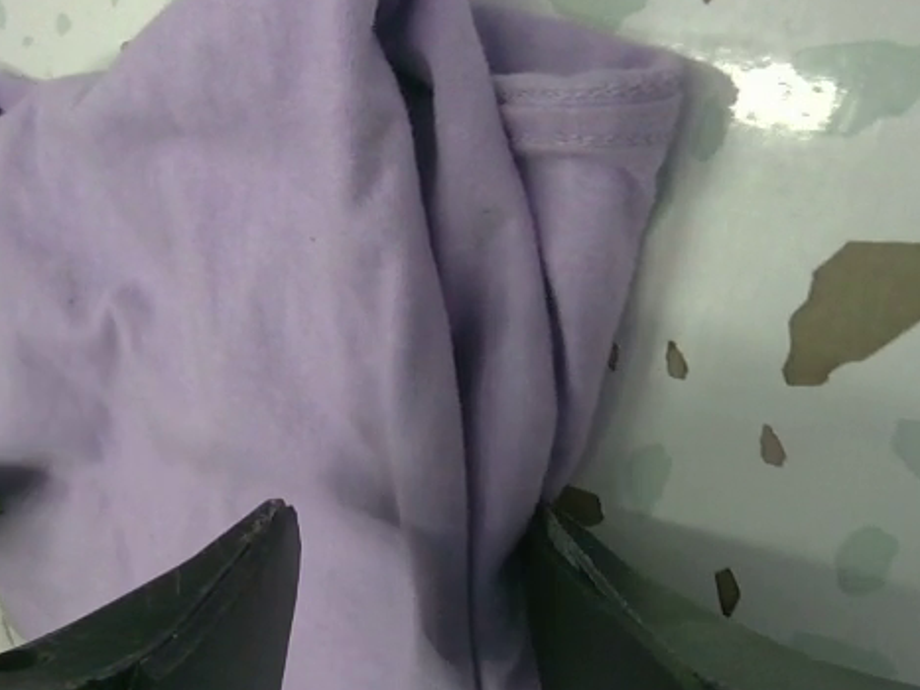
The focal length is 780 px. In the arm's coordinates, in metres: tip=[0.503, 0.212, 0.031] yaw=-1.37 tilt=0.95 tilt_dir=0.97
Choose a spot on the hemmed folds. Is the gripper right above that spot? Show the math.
Hemmed folds: pixel (588, 123)
Going straight down, the gripper lands at: (411, 512)
Error right in the image ≈ 0.031 m
Error up in the image ≈ 0.069 m
Image right, in the arm's axes = (cos(yaw), sin(yaw)) = (cos(-1.37), sin(-1.37)) = (0.199, -0.980)
Image up, in the arm's axes = (-sin(yaw), cos(yaw)) = (0.980, 0.199)
Move = error right × image right + error up × image up = 0.031 × (0.199, -0.980) + 0.069 × (0.980, 0.199) = (0.074, -0.017) m
New position = tip + move = (0.503, 0.212) + (0.074, -0.017) = (0.577, 0.195) m
Length of the move = √(0.074² + (-0.017)²) = 0.076 m
Lined up (within 0.02 m)? 0.076 ≥ 0.02, so no
